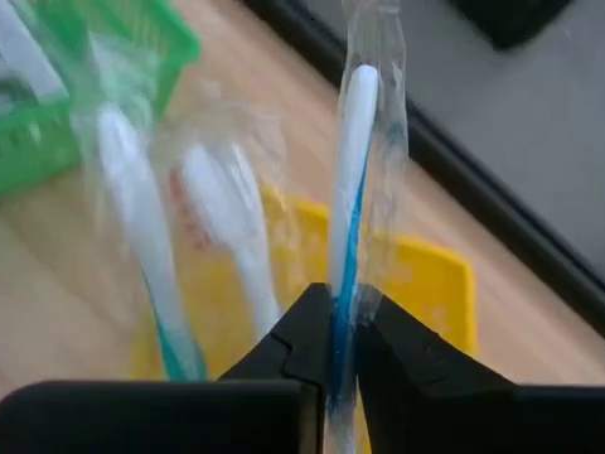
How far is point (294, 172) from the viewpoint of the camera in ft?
0.735

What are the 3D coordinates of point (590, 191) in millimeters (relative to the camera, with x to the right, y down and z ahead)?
(1147, -143, 1601)

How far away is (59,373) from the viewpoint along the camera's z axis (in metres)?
0.153

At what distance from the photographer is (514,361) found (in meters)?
0.222

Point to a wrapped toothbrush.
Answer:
[352,175]

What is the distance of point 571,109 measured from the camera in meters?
1.780

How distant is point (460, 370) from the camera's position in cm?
6.3

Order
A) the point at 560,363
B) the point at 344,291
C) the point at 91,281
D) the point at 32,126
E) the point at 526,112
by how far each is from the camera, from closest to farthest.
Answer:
the point at 344,291 < the point at 32,126 < the point at 91,281 < the point at 560,363 < the point at 526,112

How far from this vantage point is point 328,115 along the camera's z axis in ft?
0.816

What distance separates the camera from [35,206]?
0.568ft

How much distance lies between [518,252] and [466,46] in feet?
5.783

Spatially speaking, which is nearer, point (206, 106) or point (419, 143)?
point (206, 106)

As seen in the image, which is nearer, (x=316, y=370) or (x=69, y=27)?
(x=316, y=370)

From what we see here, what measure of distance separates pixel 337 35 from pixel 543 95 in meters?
1.875

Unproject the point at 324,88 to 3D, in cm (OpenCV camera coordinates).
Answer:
(1.4, -8.7, 25.8)

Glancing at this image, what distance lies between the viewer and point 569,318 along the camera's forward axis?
0.247 meters

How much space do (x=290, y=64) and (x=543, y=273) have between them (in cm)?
20.4

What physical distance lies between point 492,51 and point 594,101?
0.566 meters
